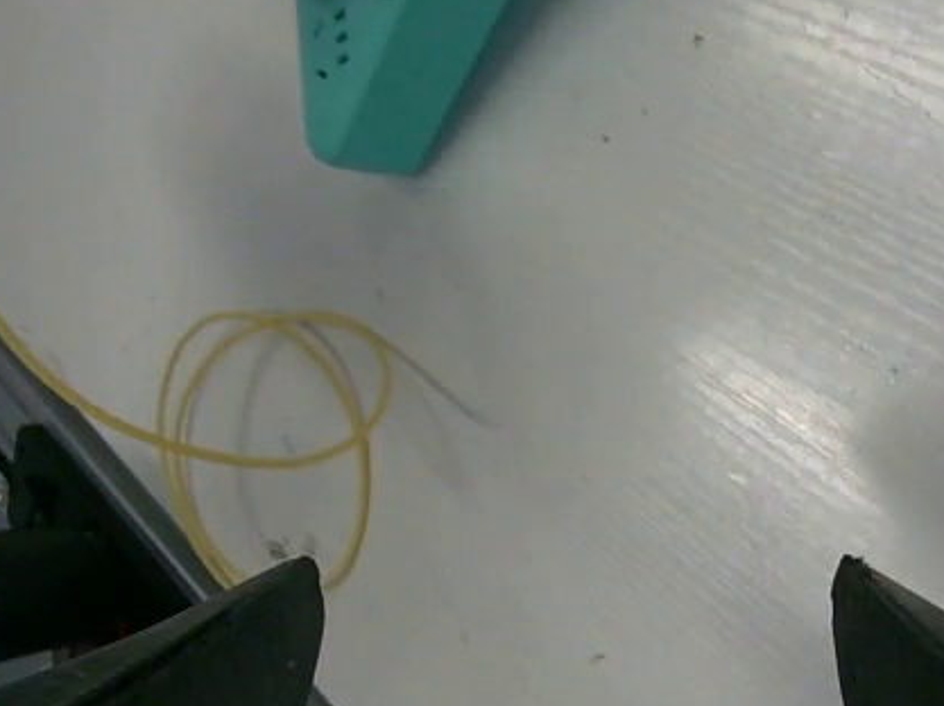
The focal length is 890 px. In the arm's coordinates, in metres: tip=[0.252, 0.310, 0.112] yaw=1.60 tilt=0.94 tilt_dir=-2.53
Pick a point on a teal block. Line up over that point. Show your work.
Teal block: pixel (397, 23)
Spot straight below the gripper: (822, 506)
Offset right in the picture ≈ -0.107 m
Offset up in the picture ≈ 0.127 m
Picture right, in the arm's axes = (cos(yaw), sin(yaw)) = (cos(1.60), sin(1.60)) = (-0.029, 1.000)
Picture up, in the arm's axes = (-sin(yaw), cos(yaw)) = (-1.000, -0.029)
Move = offset right × picture right + offset up × picture up = -0.107 × (-0.029, 1.000) + 0.127 × (-1.000, -0.029) = (-0.124, -0.111) m
Goal = tip + move = (0.252, 0.310) + (-0.124, -0.111) = (0.128, 0.199) m
Distance to move = √((-0.124)² + (-0.111)²) = 0.166 m
Lined up before the move (within 0.02 m)? 0.166 ≥ 0.02, so no
